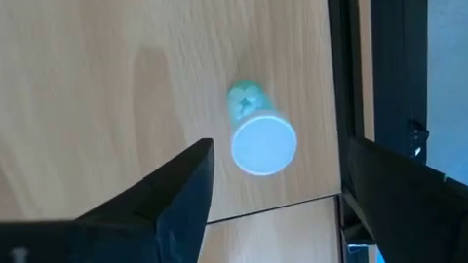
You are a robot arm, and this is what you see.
Which ways, and how much each, should the gripper shift so its fingertips land on the wooden shelf board near (85, 44) in centimetres?
Answer: left 9.4 cm, then up 2.7 cm, then forward 6.3 cm
What is the distance that the fingertips are from the greenish bottle near (260, 134) in centimetres?
Answer: 1.4 cm
